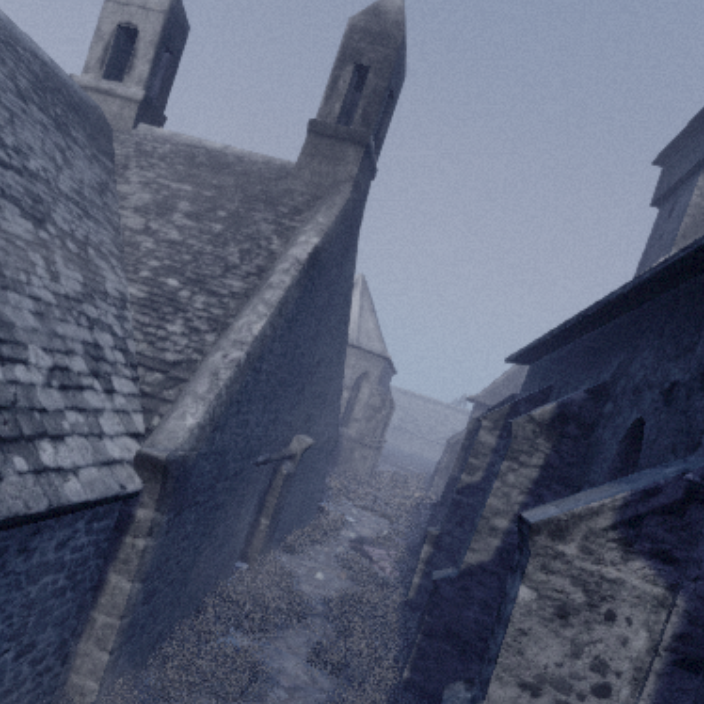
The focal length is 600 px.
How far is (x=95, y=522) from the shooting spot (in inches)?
233

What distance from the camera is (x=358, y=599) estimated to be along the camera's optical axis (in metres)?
13.2

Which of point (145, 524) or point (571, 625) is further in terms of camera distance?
point (145, 524)

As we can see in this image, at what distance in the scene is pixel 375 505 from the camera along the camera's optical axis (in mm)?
27951

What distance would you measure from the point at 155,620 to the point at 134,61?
12.7 meters

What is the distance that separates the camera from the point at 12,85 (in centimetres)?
934

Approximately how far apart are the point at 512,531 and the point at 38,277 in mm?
7587

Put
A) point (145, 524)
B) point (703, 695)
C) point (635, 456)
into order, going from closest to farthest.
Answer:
point (703, 695), point (145, 524), point (635, 456)

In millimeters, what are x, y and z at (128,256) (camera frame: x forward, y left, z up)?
(10071, 3797, 1566)

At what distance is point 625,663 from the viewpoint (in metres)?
5.10

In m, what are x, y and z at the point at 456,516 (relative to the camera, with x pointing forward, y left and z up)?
(13.64, -2.32, -3.80)

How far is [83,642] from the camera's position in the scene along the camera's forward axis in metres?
6.30

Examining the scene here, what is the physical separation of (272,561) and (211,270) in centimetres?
700

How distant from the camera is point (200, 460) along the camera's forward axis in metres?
7.32

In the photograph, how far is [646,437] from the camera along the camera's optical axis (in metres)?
7.13

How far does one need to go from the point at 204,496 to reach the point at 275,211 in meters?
6.15

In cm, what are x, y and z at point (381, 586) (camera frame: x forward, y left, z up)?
(1585, -73, -638)

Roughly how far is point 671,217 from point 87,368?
1828 centimetres

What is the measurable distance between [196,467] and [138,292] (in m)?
3.46

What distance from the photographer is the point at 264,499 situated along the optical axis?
43.5 feet

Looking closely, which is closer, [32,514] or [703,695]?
[32,514]

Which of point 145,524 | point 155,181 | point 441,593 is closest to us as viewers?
point 145,524

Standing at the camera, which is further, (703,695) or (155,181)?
(155,181)
